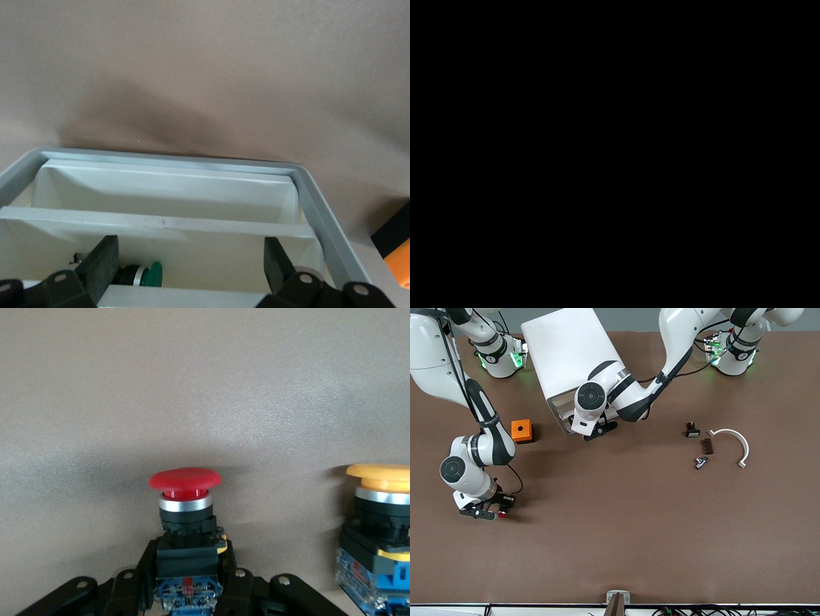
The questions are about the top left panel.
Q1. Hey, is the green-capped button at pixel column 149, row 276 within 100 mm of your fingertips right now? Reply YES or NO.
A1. YES

